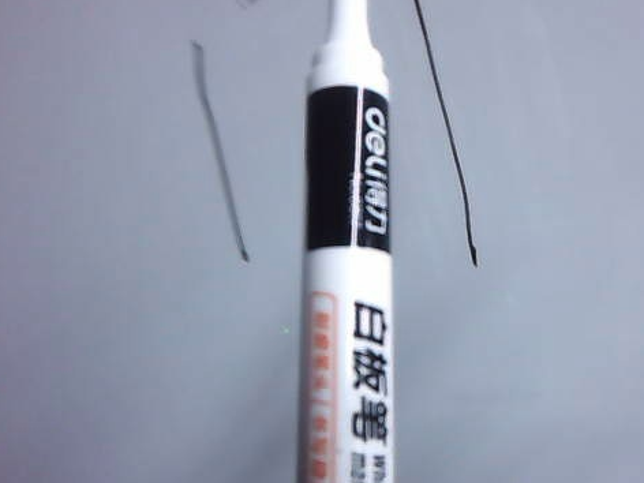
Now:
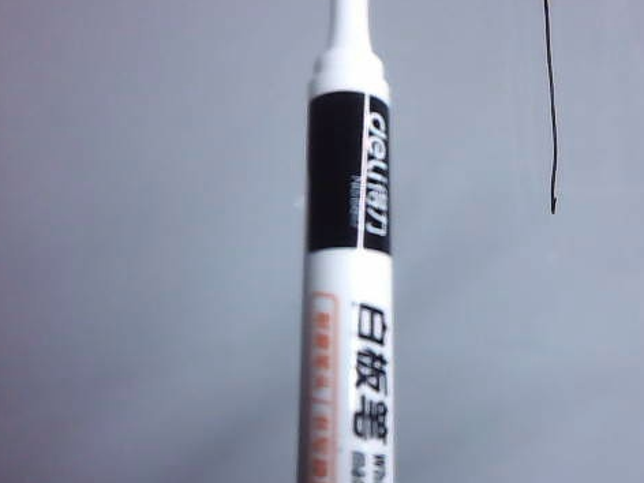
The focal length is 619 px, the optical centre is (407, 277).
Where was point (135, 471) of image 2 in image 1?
out of view
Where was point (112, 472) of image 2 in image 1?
out of view
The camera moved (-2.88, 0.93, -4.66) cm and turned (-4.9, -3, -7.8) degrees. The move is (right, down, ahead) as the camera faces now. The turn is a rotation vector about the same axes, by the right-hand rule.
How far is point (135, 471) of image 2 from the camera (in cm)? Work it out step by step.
Same point in image 1: out of view, so can't triangulate
Estimated depth ~ 61.0 cm
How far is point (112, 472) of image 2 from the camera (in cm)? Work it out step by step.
Same point in image 1: out of view, so can't triangulate
Estimated depth ~ 62.3 cm
